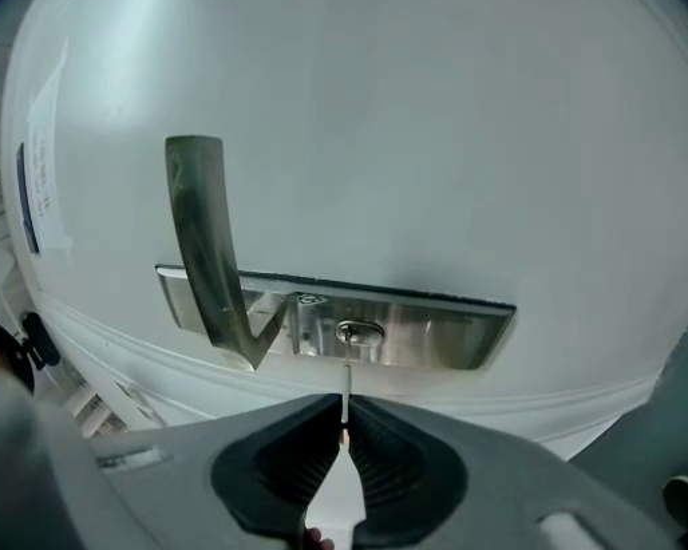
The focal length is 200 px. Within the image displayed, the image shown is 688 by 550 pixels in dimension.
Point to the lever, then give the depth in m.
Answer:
[206, 245], 0.080 m

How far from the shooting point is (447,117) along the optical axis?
0.306ft

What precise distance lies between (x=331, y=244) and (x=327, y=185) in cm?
3.7

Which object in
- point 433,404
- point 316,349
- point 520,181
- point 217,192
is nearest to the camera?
point 217,192

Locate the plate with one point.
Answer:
(454, 332)

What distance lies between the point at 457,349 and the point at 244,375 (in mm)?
222

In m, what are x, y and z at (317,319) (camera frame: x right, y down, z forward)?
(-0.019, 0.032, 0.145)

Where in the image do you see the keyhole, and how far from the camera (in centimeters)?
[359,335], 14.6 centimeters

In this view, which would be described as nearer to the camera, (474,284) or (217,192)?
(217,192)

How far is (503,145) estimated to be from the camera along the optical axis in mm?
93

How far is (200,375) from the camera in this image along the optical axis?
210 millimetres

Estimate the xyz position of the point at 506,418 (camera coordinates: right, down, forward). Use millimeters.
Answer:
(213, 182, 181)

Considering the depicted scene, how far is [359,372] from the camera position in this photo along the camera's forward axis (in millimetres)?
177

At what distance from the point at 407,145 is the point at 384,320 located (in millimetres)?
113

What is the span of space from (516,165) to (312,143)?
126mm

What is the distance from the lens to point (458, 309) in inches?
5.14

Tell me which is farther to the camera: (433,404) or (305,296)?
(433,404)

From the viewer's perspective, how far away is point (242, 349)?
106mm

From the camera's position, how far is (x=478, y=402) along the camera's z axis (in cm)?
18.2

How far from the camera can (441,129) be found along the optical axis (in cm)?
9.7

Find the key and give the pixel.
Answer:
[346, 386]
